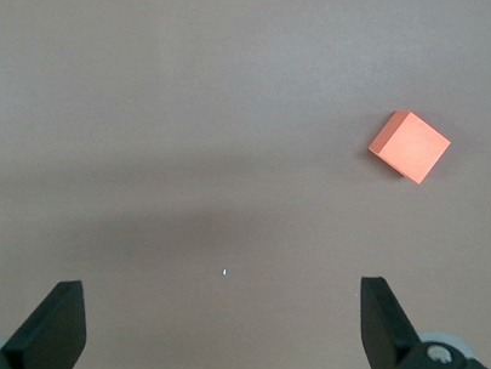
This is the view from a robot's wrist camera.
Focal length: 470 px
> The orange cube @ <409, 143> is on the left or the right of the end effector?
From what I can see, right.
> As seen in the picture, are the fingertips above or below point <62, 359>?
The fingertips appear above point <62, 359> in the picture.
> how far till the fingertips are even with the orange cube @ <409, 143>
Approximately 0.373 m.
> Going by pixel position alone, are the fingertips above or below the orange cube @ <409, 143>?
In the shot, the fingertips are below the orange cube @ <409, 143>.
